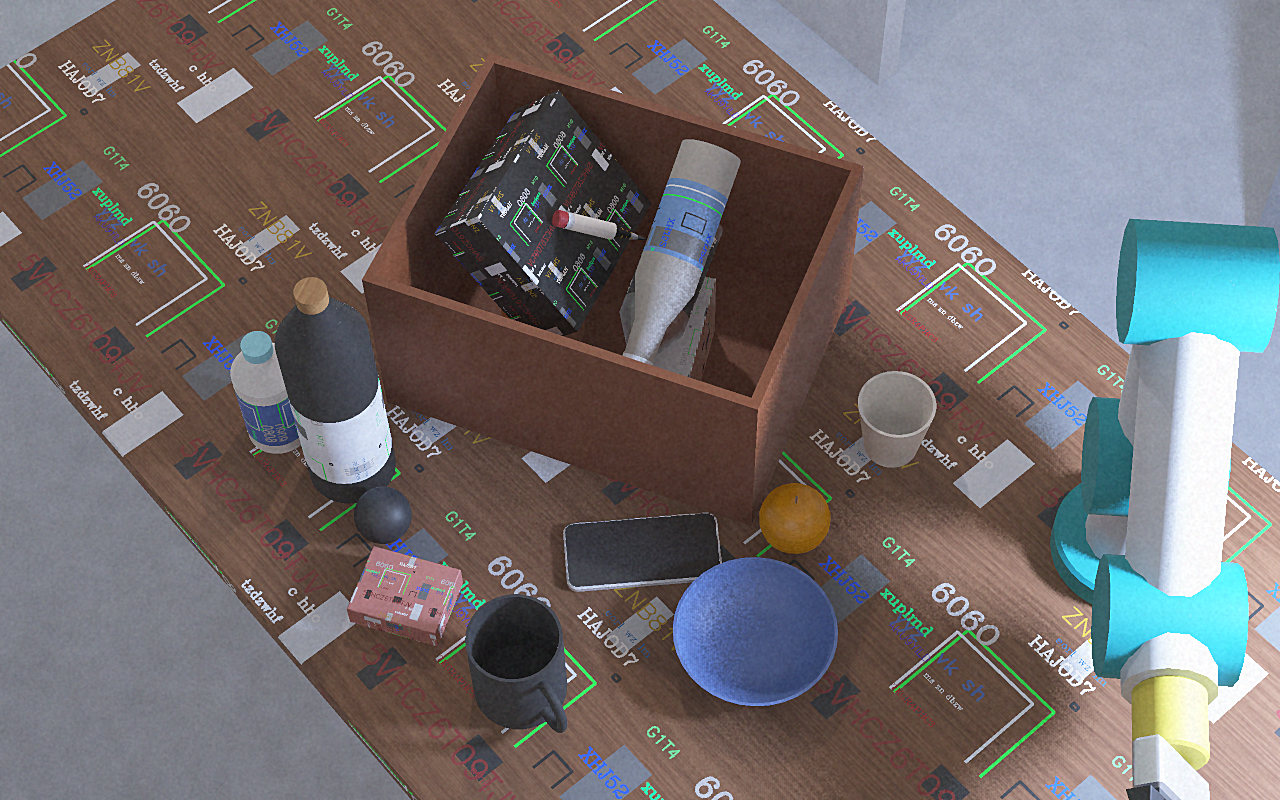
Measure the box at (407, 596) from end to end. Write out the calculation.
True size ≈ 9.6 cm
Edges: (358, 582), (451, 609)
Apparent size = √((451 − 358)² + (609 − 582)²) = 97 px
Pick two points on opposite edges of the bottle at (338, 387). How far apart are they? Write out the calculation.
True size ≈ 8.5 cm
Edges: (289, 399), (378, 379)
Apparent size = √((378 − 289)² + (399 − 379)²) = 91 px
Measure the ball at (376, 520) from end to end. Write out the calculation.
True size ≈ 5.5 cm
Edges: (362, 535), (402, 495)
Apparent size = √((402 − 362)² + (535 − 495)²) = 57 px
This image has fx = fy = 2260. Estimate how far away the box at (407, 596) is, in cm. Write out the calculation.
Depth = focal length × true size ÷ apparent size = 2260 × 9.6 ÷ 97 = 223.7 cm
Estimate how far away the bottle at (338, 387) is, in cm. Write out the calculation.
Depth = focal length × true size ÷ apparent size = 2260 × 8.5 ÷ 91 = 211.1 cm
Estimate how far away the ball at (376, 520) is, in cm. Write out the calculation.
Depth = focal length × true size ÷ apparent size = 2260 × 5.5 ÷ 57 = 218.1 cm
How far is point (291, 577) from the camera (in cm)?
222.4
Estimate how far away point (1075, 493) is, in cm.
222.1
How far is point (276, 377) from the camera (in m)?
2.204
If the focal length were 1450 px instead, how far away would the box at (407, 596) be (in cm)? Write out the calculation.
Depth = focal length × true size ÷ apparent size = 1450 × 9.6 ÷ 97 = 143.5 cm
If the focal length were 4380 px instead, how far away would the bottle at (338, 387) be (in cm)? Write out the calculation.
Depth = focal length × true size ÷ apparent size = 4380 × 8.5 ÷ 91 = 409.1 cm
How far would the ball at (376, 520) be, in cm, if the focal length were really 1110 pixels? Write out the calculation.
Depth = focal length × true size ÷ apparent size = 1110 × 5.5 ÷ 57 = 107.1 cm
